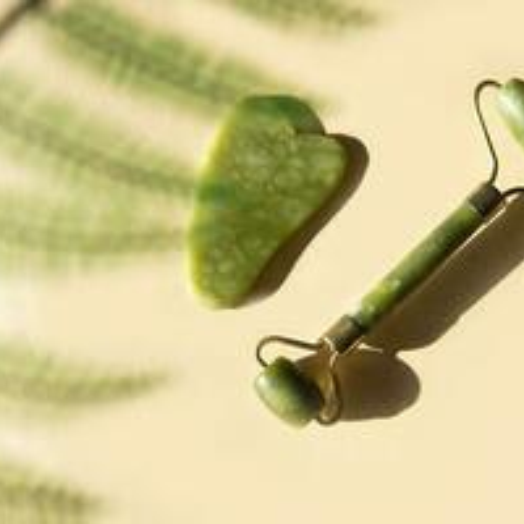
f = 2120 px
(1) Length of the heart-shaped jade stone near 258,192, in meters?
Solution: 0.07 meters
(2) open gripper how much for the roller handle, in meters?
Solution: 0.01 meters
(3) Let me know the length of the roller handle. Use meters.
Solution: 0.07 meters
